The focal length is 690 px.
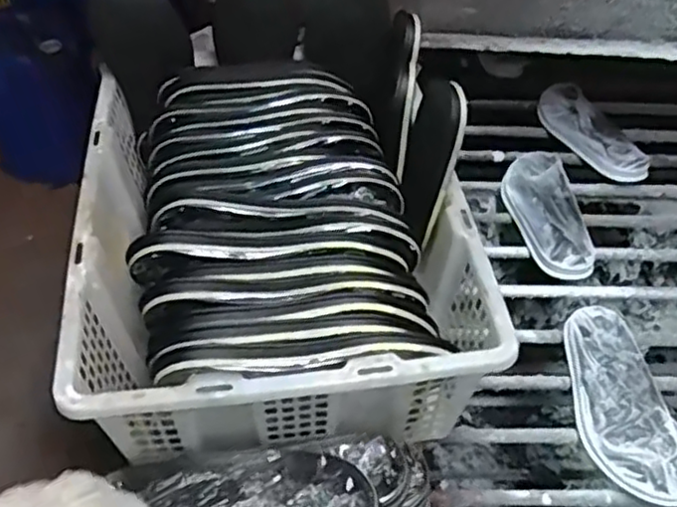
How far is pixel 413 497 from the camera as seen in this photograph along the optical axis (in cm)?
59.1

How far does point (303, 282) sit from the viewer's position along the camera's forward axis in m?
0.574

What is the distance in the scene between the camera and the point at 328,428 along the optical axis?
1.942 feet

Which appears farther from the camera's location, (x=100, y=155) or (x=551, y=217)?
(x=551, y=217)

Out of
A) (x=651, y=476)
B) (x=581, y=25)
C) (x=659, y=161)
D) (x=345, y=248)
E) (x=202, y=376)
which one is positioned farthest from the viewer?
(x=659, y=161)

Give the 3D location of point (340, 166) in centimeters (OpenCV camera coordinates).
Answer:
(0.2, -8.2, 65.6)

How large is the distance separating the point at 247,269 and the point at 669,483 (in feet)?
1.479

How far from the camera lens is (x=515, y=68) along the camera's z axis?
1220 millimetres

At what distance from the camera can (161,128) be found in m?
0.704

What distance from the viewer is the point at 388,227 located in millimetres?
619

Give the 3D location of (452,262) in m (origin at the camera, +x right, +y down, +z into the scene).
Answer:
(0.104, 0.009, 0.633)

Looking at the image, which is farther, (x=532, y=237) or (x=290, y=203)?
(x=532, y=237)

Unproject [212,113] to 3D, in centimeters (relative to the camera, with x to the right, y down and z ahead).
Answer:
(-13.1, -14.5, 71.8)

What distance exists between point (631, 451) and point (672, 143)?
1.911 feet

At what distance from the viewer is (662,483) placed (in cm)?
66.0

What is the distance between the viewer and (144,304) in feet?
1.782

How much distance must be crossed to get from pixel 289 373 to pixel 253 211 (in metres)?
0.170

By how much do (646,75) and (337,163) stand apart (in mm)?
825

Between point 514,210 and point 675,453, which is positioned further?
point 514,210

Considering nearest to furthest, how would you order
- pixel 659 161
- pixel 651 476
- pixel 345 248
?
1. pixel 345 248
2. pixel 651 476
3. pixel 659 161

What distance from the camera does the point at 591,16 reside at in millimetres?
843

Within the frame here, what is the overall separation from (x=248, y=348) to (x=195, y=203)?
0.520 ft

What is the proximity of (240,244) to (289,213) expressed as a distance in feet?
0.201
